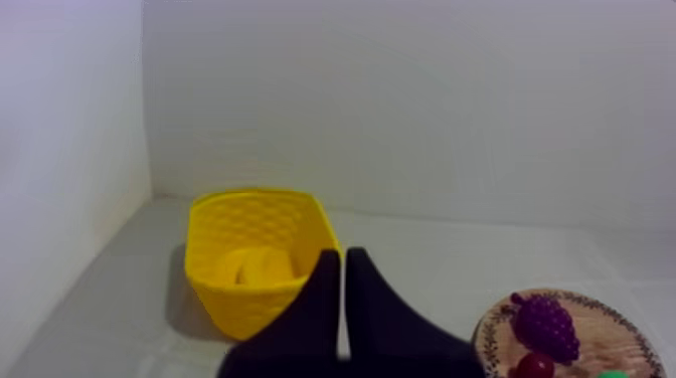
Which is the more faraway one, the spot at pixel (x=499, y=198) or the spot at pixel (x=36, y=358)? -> the spot at pixel (x=499, y=198)
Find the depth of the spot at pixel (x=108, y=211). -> about 62 centimeters
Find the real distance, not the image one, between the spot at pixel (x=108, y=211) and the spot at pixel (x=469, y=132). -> about 70 centimeters
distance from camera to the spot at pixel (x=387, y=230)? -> about 75 centimeters
